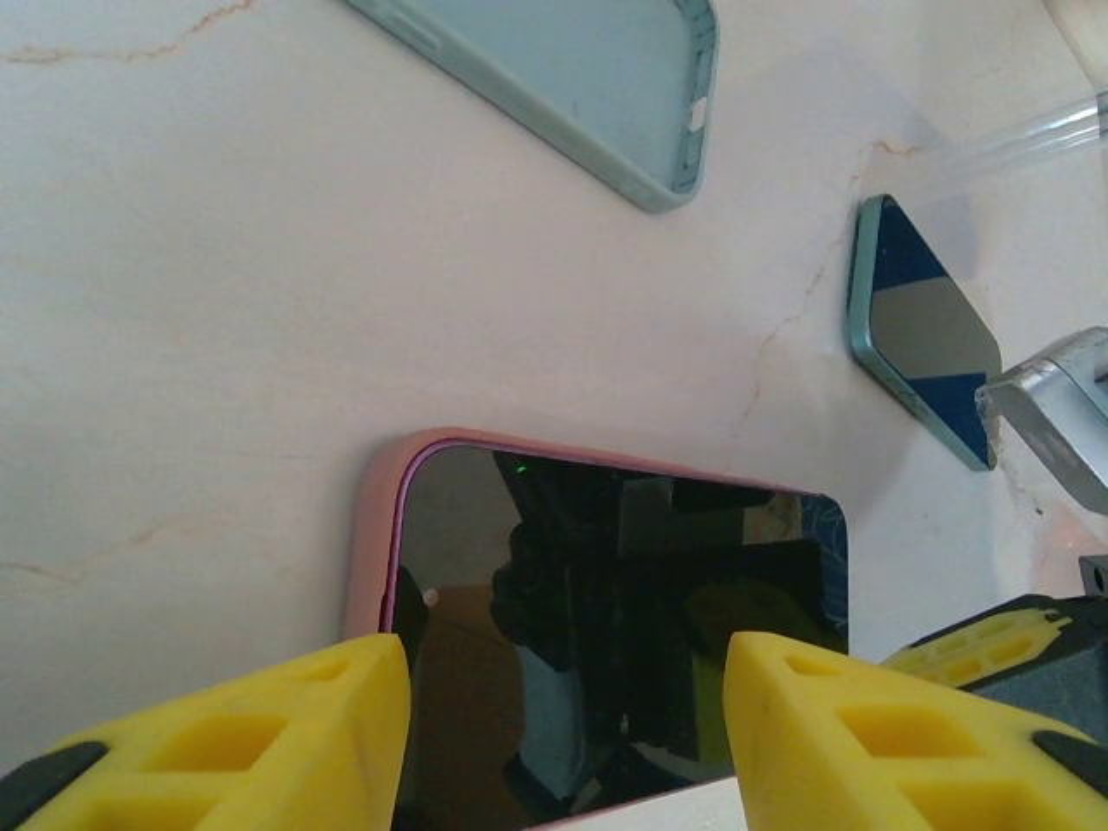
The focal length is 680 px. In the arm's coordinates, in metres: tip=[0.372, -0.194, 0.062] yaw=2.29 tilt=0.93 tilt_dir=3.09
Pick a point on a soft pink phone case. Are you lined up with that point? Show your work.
Soft pink phone case: pixel (383, 494)
Going straight down, the gripper lands at: (439, 641)
Error right in the image ≈ -0.010 m
Error up in the image ≈ 0.025 m
Image right, in the arm's axes = (cos(yaw), sin(yaw)) = (cos(2.29), sin(2.29)) = (-0.659, 0.752)
Image up, in the arm's axes = (-sin(yaw), cos(yaw)) = (-0.752, -0.659)
Move = error right * image right + error up * image up = -0.010 * (-0.659, 0.752) + 0.025 * (-0.752, -0.659) = (-0.012, -0.024) m
Goal = tip + move = (0.372, -0.194) + (-0.012, -0.024) = (0.360, -0.218) m
Length of the move = sqrt((-0.012)^2 + (-0.024)^2) = 0.027 m
Lined up (within 0.02 m)? 0.027 >= 0.02, so no
